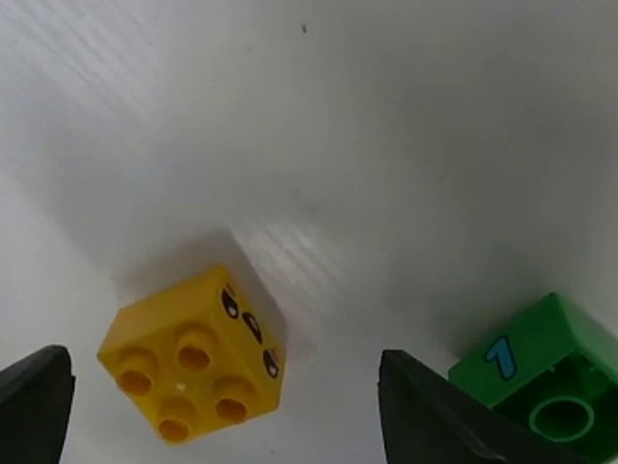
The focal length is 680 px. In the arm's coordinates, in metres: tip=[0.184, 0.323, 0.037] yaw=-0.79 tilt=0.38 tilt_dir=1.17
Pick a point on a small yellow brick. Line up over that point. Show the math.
Small yellow brick: pixel (189, 350)
Going straight down, the gripper lands at: (223, 358)
Gap right in the picture ≈ -0.007 m
Gap up in the picture ≈ 0.001 m
Picture right, in the arm's axes = (cos(yaw), sin(yaw)) = (cos(-0.79), sin(-0.79)) = (0.704, -0.710)
Picture up, in the arm's axes = (-sin(yaw), cos(yaw)) = (0.710, 0.704)
Move = gap right × picture right + gap up × picture up = -0.007 × (0.704, -0.710) + 0.001 × (0.710, 0.704) = (-0.004, 0.006) m
Goal = tip + move = (0.184, 0.323) + (-0.004, 0.006) = (0.180, 0.329) m
Length of the move = √((-0.004)² + 0.006²) = 0.007 m
Already lined up (within 0.02 m)? 0.007 < 0.02, so yes
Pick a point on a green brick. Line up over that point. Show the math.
Green brick: pixel (551, 371)
Going straight down, the gripper lands at: (223, 358)
Gap right in the picture ≈ 0.069 m
Gap up in the picture ≈ 0.003 m
Picture right, in the arm's axes = (cos(yaw), sin(yaw)) = (cos(-0.79), sin(-0.79)) = (0.704, -0.710)
Picture up, in the arm's axes = (-sin(yaw), cos(yaw)) = (0.710, 0.704)
Move = gap right × picture right + gap up × picture up = 0.069 × (0.704, -0.710) + 0.003 × (0.710, 0.704) = (0.051, -0.047) m
Goal = tip + move = (0.184, 0.323) + (0.051, -0.047) = (0.235, 0.276) m
Length of the move = √(0.051² + (-0.047)²) = 0.069 m
Already lined up (within 0.02 m)? 0.069 ≥ 0.02, so no
